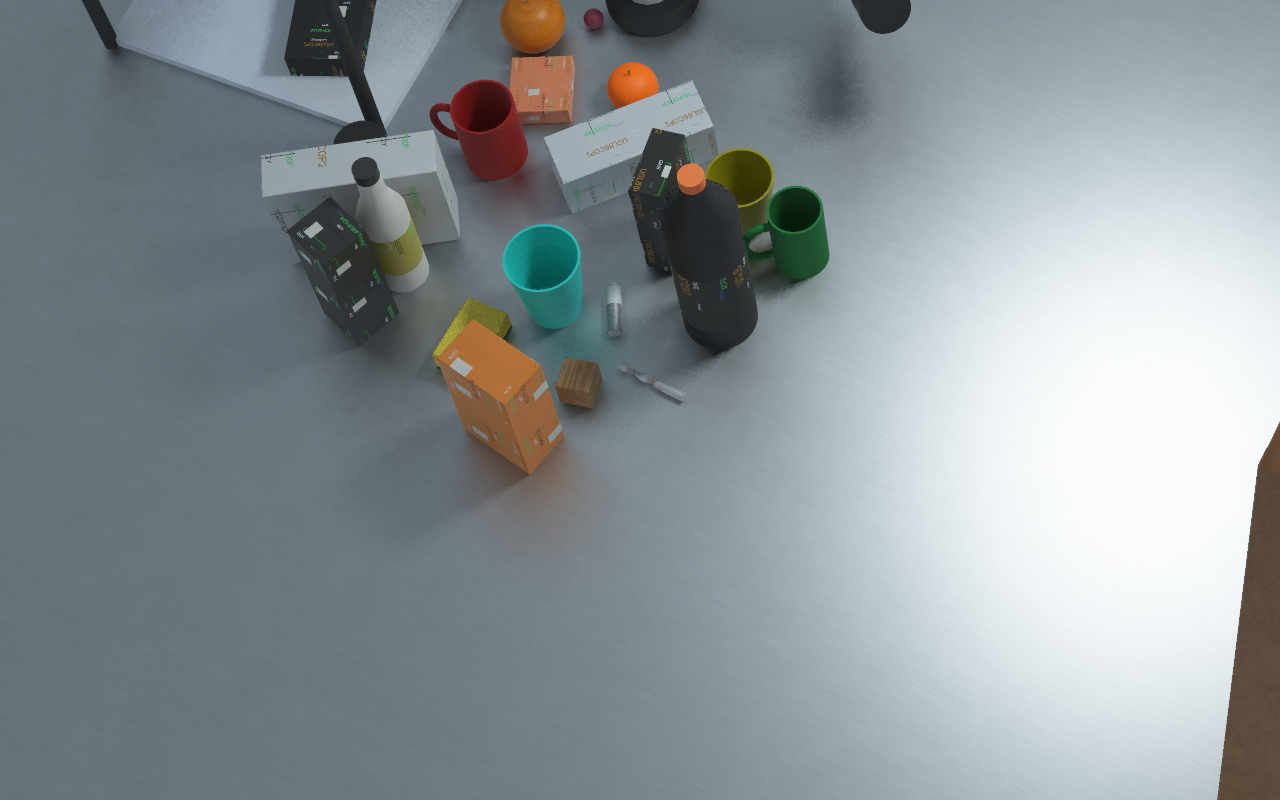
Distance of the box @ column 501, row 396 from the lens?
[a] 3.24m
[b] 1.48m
[a]

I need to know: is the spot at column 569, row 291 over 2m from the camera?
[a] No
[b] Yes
[b]

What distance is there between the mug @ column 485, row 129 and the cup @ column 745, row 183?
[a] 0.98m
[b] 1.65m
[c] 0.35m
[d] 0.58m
[c]

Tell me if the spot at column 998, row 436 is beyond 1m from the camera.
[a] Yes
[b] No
[a]

